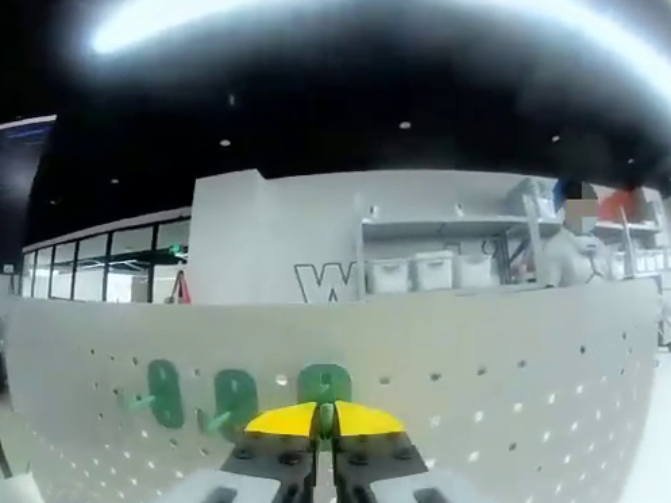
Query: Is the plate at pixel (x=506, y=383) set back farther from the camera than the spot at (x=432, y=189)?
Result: no
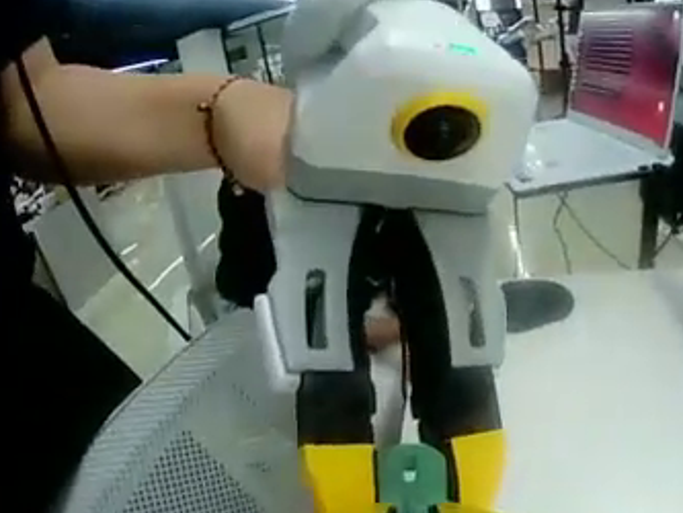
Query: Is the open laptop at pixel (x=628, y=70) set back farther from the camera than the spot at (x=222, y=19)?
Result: no
